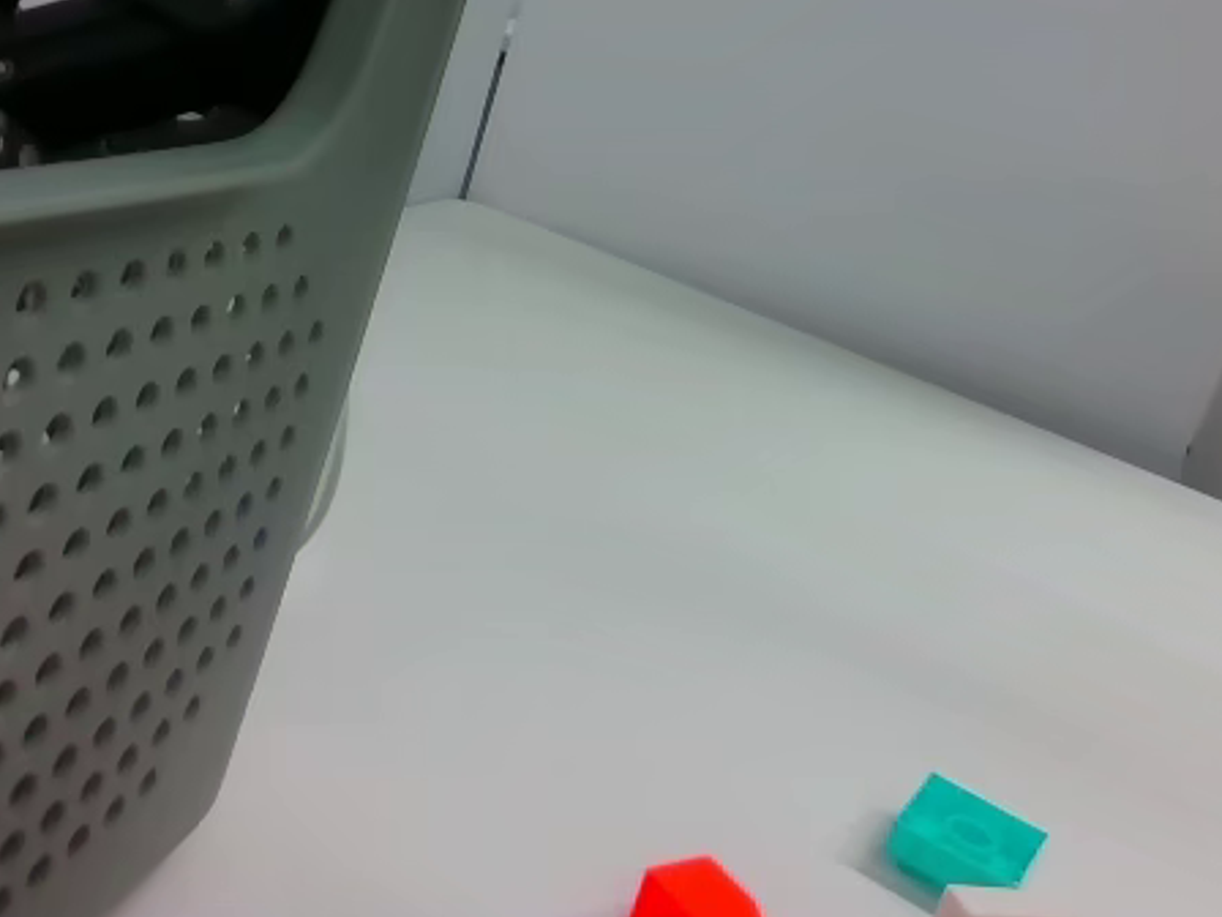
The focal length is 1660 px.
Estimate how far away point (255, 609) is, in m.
0.305
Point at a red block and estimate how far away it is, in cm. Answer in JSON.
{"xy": [699, 907], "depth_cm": 32.5}
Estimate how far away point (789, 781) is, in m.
0.417
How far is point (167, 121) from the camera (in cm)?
27.9
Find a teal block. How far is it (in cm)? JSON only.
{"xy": [964, 833], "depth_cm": 40.1}
